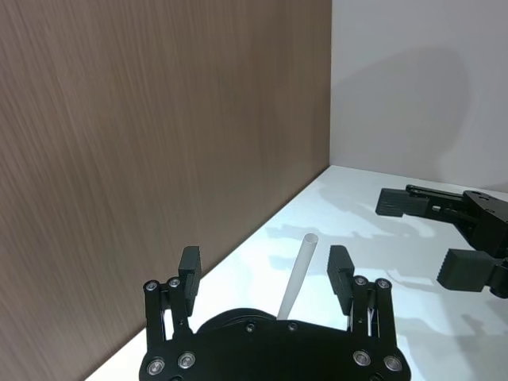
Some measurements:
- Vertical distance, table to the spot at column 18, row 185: 20.4 cm.
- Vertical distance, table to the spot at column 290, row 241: 0.0 cm.
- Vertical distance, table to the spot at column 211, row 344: 21.5 cm.
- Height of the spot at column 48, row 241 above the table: 14.8 cm.
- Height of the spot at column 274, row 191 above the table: 3.9 cm.
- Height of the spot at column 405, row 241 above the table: 0.0 cm.
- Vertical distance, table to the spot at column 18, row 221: 17.6 cm.
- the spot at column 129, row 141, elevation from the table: 21.0 cm.
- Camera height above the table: 30.1 cm.
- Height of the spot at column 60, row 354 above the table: 3.0 cm.
